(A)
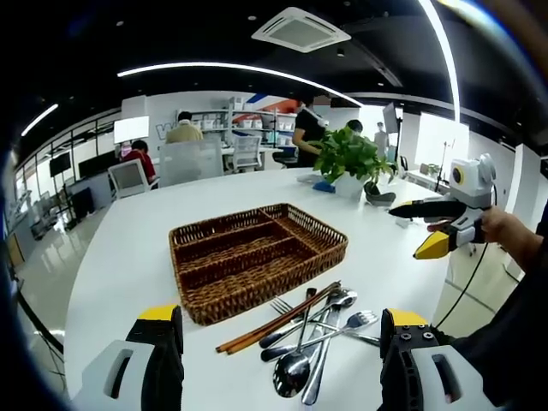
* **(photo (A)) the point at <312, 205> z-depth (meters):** 0.691
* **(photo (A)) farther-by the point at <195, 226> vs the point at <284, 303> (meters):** 0.130
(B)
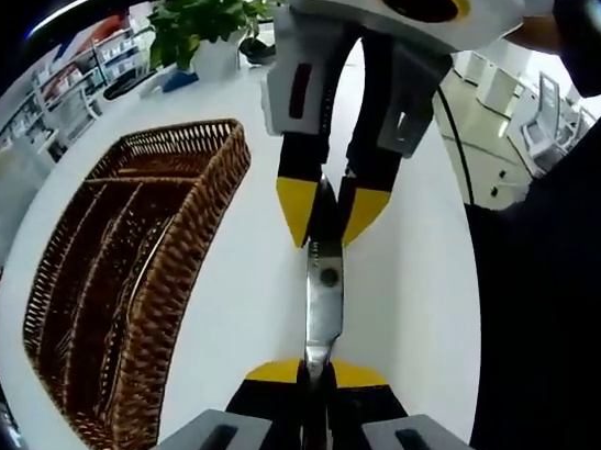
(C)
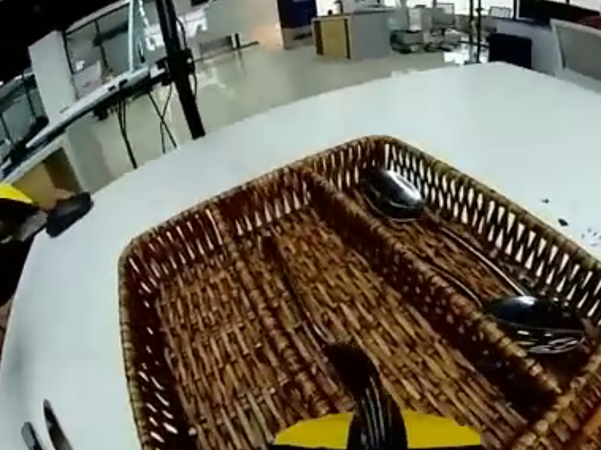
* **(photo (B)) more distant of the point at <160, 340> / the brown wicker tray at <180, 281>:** brown wicker tray at <180, 281>
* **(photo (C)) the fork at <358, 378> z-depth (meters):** 0.165
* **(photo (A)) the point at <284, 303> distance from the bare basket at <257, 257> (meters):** 0.111
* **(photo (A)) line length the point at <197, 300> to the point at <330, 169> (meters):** 0.716
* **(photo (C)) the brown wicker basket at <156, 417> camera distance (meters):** 0.142
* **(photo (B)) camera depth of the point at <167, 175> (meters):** 0.261
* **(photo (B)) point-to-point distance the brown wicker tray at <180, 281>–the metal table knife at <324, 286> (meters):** 0.116
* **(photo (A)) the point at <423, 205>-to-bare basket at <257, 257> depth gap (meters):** 0.141
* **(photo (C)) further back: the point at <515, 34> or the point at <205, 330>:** point at <515, 34>
